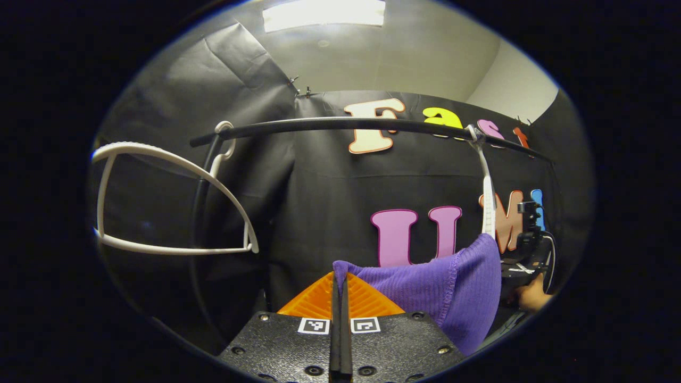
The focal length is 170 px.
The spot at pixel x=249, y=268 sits 35.6 centimetres from the camera.
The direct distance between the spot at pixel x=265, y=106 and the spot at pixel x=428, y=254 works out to 75.8 centimetres.
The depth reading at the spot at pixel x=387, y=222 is 48.8 centimetres.
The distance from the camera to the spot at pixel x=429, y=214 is 47.7 centimetres.
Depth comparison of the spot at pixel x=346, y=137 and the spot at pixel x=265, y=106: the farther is the spot at pixel x=346, y=137.
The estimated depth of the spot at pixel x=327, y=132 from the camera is 64.5 centimetres.
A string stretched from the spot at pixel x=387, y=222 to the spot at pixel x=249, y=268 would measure 41.7 centimetres.
